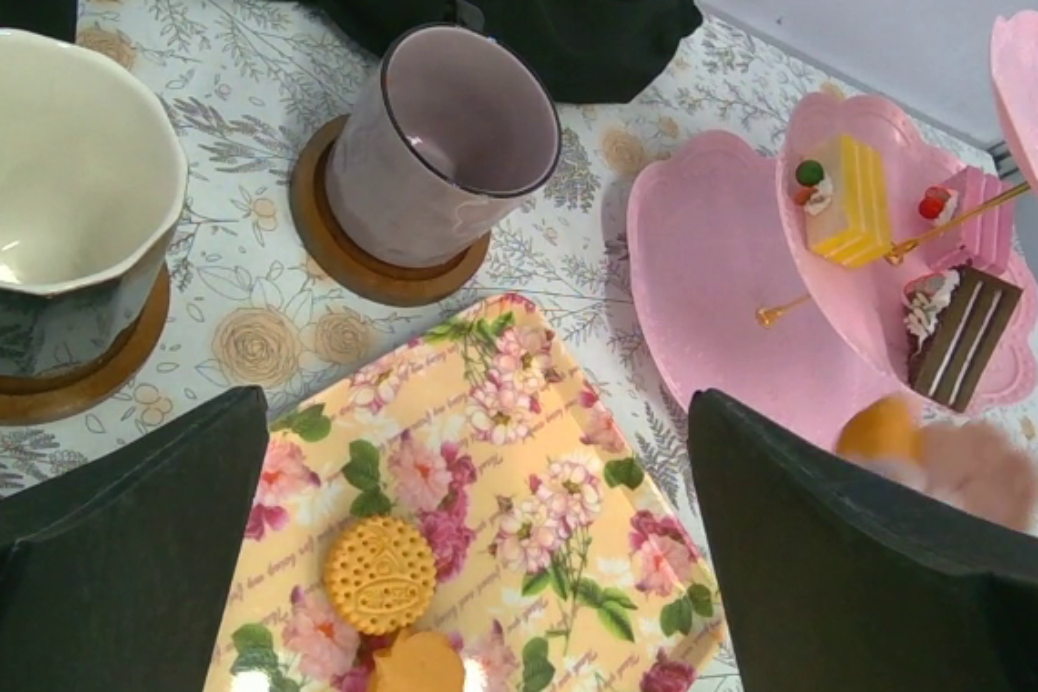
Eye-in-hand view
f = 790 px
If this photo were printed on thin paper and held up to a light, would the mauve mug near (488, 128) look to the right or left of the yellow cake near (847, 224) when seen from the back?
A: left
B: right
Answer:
B
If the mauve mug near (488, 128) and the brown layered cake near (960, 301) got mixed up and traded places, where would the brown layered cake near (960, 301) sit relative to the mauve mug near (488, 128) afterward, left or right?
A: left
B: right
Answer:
A
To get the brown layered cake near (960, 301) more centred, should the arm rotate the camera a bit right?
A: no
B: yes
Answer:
B
